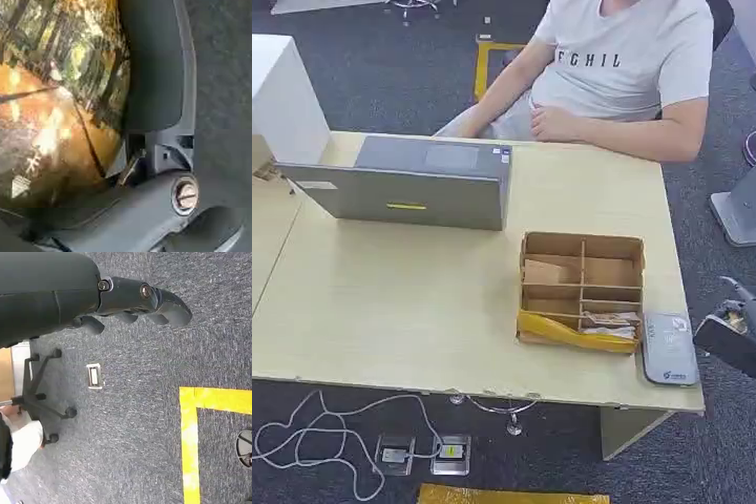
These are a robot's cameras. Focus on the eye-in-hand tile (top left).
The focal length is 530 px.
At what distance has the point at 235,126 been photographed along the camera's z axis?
1514 mm

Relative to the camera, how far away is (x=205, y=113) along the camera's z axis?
1.468 meters

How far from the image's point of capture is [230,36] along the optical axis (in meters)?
1.241

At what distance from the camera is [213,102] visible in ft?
4.691
